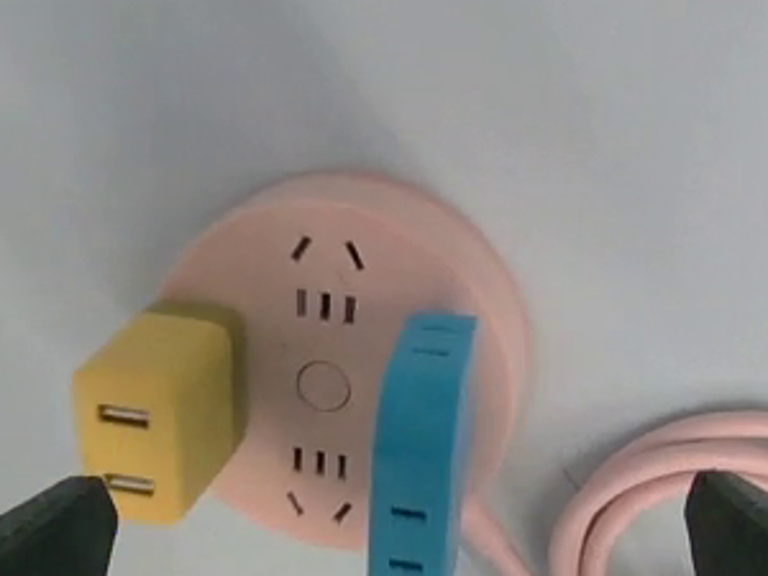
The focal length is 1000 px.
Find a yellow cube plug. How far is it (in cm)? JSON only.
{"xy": [160, 423], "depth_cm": 22.6}
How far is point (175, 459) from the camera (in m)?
0.230
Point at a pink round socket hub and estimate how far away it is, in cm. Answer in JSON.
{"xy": [331, 357], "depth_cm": 25.7}
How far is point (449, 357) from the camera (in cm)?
21.2
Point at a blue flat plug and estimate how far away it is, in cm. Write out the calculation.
Pixel: (416, 474)
Edge pixels: (372, 469), (461, 478)
Size in pixels = √((461 − 372)² + (478 − 469)²) = 89 px
Physical size ≈ 1.8 cm
Depth = focal length × physical size / size in pixels = 1000 × 1.8 / 89 = 20.2 cm
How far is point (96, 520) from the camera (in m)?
0.140
